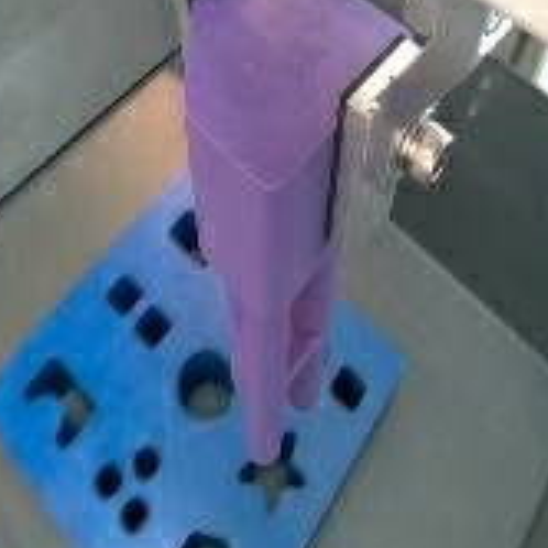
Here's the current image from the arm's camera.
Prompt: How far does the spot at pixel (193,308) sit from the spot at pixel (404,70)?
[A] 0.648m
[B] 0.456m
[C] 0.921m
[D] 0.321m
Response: D

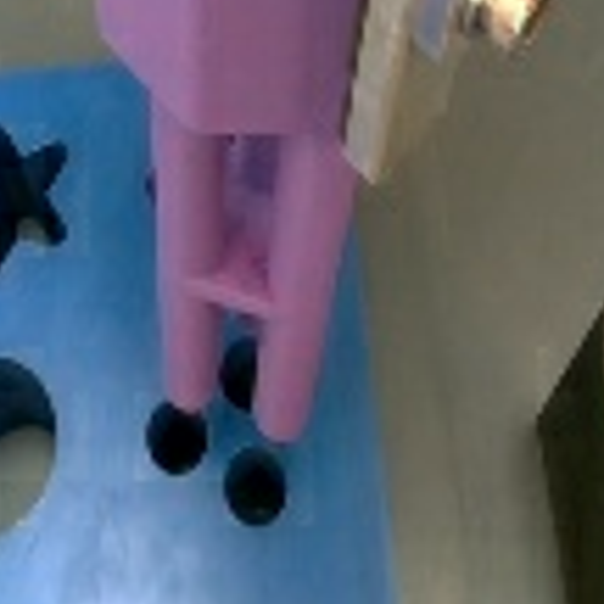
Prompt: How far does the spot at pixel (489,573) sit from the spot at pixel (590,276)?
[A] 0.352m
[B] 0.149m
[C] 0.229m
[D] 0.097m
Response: D

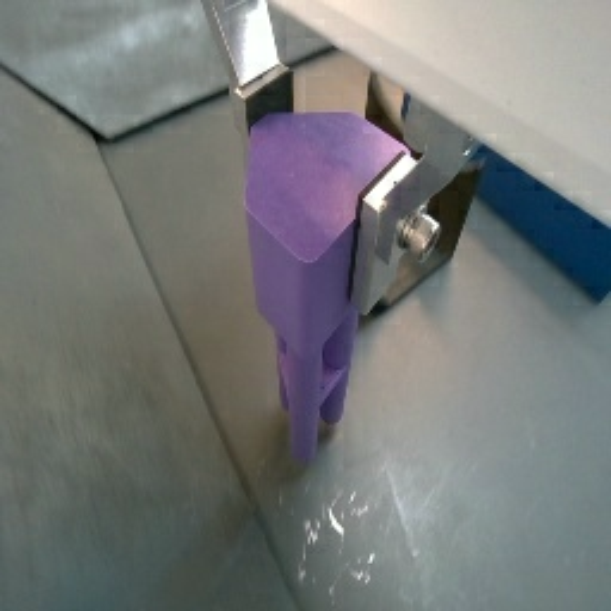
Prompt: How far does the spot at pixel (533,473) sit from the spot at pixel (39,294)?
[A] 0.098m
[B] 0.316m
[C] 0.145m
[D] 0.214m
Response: B

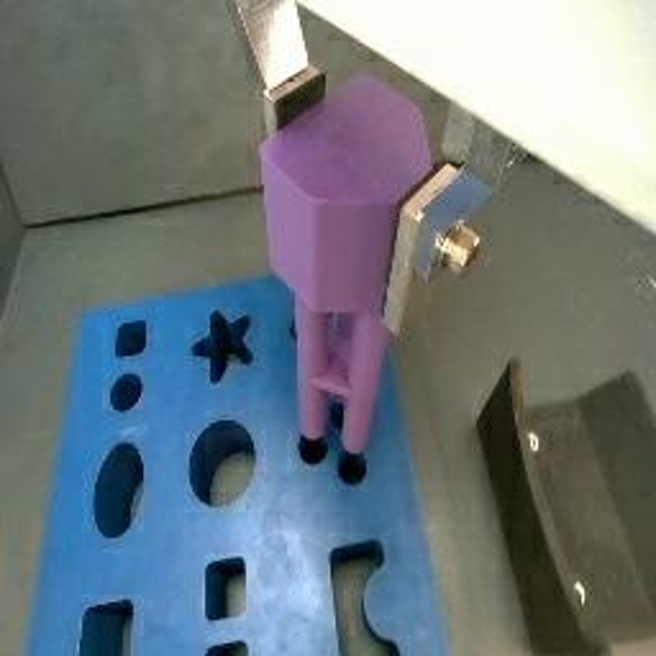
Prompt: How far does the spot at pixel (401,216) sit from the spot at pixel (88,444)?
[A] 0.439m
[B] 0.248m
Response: B

